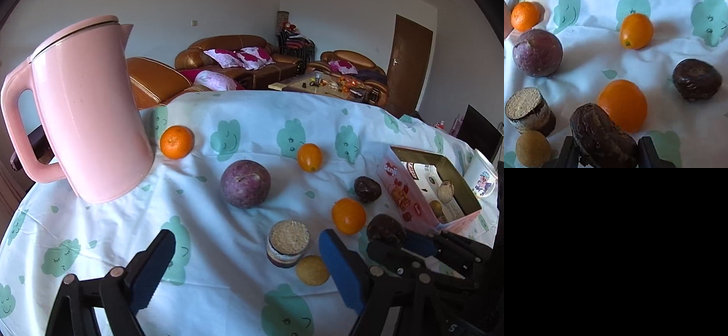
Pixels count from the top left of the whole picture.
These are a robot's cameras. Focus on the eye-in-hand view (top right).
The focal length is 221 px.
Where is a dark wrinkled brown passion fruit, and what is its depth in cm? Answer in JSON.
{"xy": [604, 144], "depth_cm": 10.3}
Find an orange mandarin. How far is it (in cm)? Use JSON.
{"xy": [622, 105], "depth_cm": 14.7}
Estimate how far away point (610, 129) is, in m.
0.109
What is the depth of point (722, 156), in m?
0.125
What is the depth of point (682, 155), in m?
0.133
